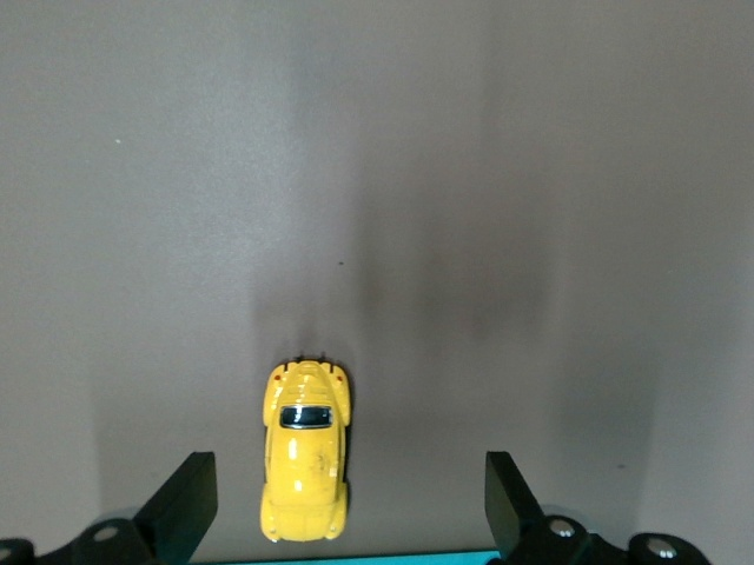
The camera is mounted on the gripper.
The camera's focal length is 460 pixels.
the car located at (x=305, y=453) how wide About 4.3 cm
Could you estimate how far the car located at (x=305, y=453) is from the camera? About 22.7 cm
